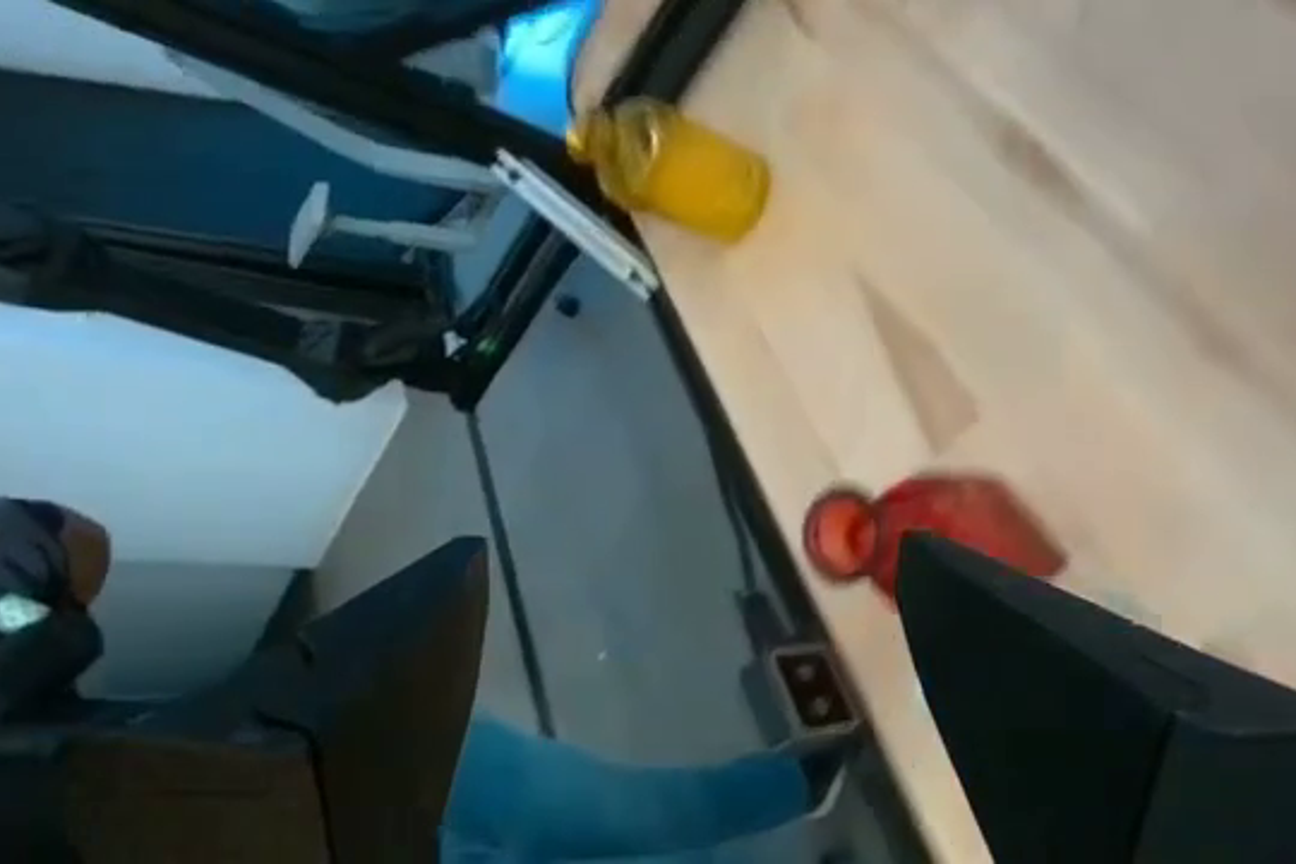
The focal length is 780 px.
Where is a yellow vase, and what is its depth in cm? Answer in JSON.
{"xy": [678, 171], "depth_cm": 46.8}
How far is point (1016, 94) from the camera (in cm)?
37.5
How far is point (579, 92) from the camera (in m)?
0.701
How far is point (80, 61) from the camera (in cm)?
271.9
